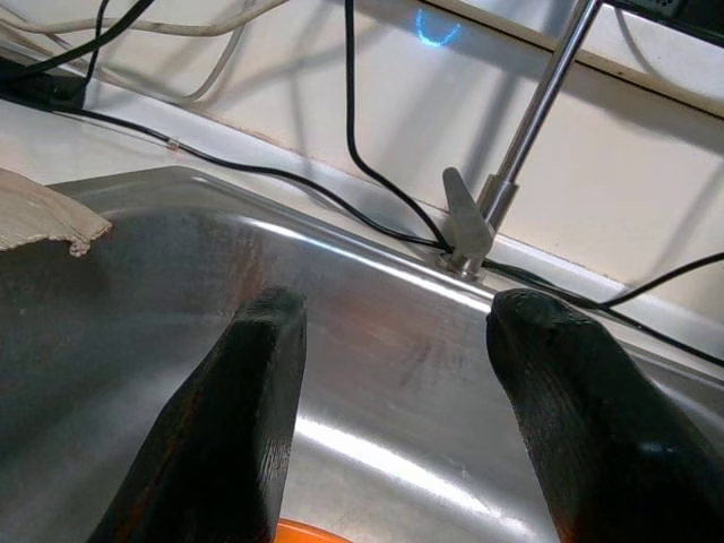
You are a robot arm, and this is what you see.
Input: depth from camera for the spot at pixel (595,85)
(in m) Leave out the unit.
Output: 0.391
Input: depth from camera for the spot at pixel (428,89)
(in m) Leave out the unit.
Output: 0.417
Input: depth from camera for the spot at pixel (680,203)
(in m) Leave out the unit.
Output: 0.413
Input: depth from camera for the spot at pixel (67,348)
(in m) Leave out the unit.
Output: 0.270
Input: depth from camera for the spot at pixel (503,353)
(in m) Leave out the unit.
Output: 0.093
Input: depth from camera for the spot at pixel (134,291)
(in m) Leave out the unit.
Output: 0.300
